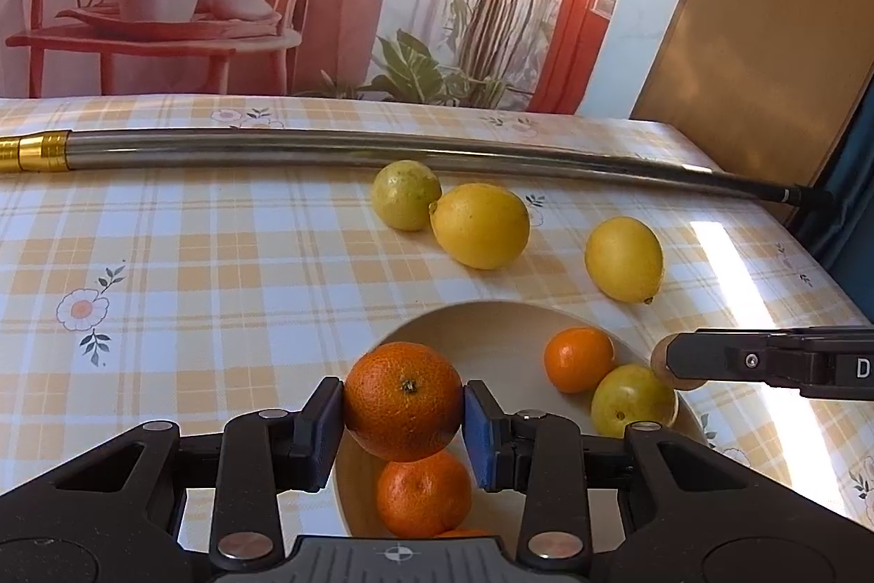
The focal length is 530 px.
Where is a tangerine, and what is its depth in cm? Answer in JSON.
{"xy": [403, 394], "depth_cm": 14.0}
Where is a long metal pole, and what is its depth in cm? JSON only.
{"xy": [59, 150], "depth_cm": 31.3}
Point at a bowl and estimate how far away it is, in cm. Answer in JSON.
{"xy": [493, 341], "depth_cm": 28.5}
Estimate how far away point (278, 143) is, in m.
0.370
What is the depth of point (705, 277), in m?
0.403
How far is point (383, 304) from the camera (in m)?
0.305
